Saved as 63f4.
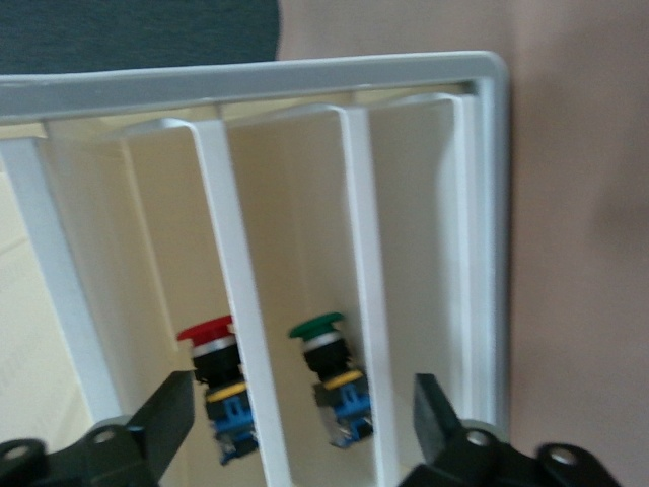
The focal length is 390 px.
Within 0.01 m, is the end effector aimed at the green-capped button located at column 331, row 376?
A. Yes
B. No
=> B. No
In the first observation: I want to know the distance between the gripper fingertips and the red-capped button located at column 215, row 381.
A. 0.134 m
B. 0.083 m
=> B. 0.083 m
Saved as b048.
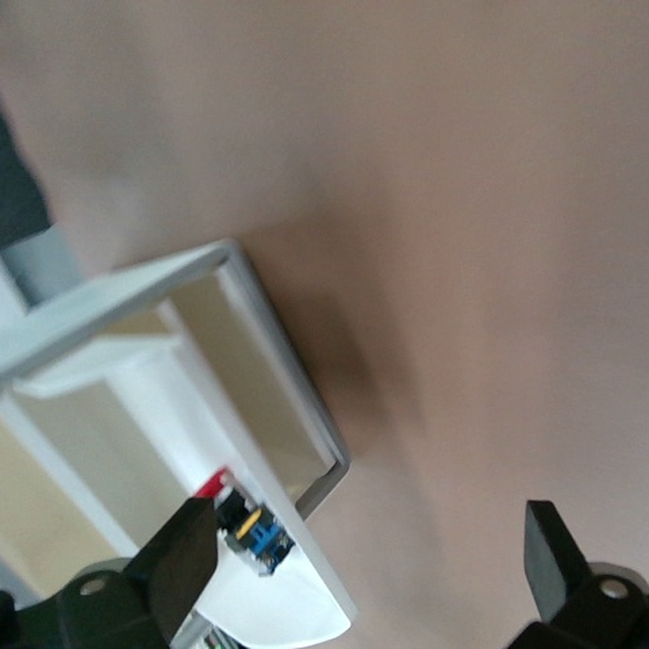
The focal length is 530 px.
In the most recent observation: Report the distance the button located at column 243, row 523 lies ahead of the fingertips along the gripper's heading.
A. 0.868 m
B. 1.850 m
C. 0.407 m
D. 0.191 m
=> D. 0.191 m
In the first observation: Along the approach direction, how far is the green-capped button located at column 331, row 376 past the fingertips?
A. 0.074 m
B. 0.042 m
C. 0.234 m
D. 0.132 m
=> A. 0.074 m
